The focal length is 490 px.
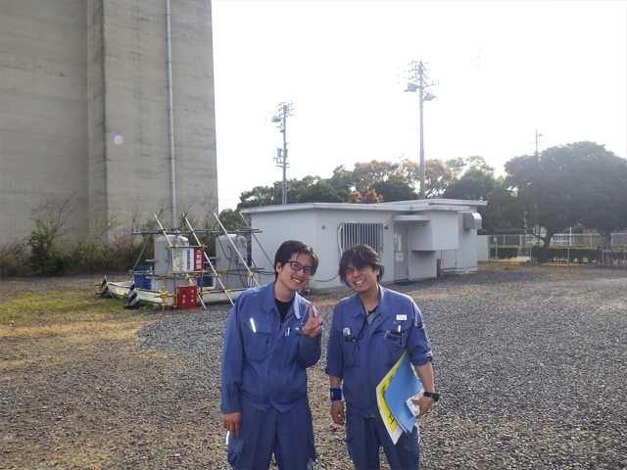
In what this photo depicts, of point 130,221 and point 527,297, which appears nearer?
point 527,297

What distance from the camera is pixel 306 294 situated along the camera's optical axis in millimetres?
13750

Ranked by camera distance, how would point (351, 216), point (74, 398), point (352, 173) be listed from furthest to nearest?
point (352, 173)
point (351, 216)
point (74, 398)

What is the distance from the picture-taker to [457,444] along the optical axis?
12.5ft

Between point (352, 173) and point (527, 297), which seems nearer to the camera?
point (527, 297)

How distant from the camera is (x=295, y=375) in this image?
2543mm

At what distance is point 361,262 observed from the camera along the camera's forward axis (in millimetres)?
2625

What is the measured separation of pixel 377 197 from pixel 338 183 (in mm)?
8568

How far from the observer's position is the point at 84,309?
11.4 meters

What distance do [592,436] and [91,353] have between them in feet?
20.2

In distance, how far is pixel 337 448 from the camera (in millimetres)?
3783

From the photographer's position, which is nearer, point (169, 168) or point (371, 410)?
point (371, 410)

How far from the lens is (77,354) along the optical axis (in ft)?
22.7

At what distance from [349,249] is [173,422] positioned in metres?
2.66

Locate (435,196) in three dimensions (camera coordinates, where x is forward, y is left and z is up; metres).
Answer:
(47.72, -11.84, 3.76)

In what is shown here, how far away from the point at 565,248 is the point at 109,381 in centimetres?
2709

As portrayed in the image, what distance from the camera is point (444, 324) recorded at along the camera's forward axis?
8812 millimetres

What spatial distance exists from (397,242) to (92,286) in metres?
10.4

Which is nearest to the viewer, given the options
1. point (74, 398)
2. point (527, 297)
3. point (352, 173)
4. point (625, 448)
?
point (625, 448)

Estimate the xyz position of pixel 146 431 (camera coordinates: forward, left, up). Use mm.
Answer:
(4117, 1399, -1645)

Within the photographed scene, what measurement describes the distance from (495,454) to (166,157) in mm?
28378

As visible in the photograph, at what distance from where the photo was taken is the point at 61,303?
12.6m

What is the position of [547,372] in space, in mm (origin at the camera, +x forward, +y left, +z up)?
(5727, -2722, -1604)
